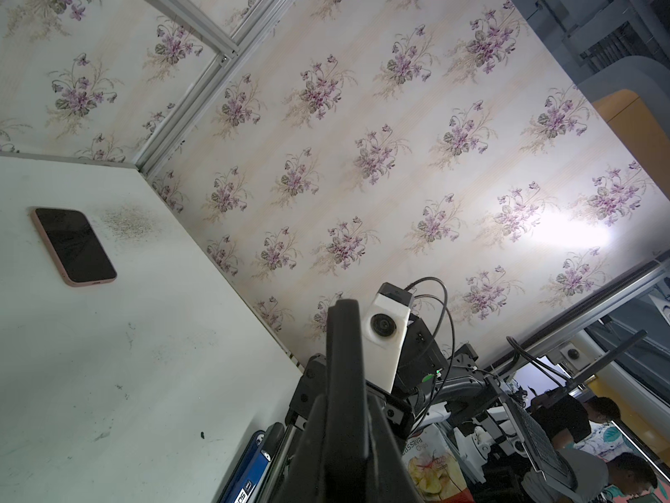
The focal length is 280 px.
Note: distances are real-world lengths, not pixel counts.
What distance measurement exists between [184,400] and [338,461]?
541 millimetres

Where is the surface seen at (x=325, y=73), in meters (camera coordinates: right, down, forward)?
(-0.023, -0.432, 0.729)

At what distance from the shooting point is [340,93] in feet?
2.401

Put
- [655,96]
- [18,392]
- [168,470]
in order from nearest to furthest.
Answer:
1. [18,392]
2. [168,470]
3. [655,96]

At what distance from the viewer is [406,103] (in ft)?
2.321

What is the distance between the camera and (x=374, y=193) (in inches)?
30.02

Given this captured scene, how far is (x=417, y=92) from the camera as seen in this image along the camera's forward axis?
0.698 meters

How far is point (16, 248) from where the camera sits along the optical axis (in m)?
0.451

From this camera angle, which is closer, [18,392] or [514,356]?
[18,392]

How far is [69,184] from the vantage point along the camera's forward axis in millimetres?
590

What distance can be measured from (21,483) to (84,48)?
632 mm

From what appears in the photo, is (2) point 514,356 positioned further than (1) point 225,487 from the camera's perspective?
Yes

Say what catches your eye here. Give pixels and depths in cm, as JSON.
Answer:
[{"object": "pink-cased phone", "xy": [74, 246], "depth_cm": 51.1}]

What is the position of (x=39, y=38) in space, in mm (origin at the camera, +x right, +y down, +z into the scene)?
(-483, -327, 480)

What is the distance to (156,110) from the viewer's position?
0.743 meters

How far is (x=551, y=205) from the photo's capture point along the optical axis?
0.680m

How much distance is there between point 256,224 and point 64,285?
0.438 m

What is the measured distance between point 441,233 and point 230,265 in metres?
0.624
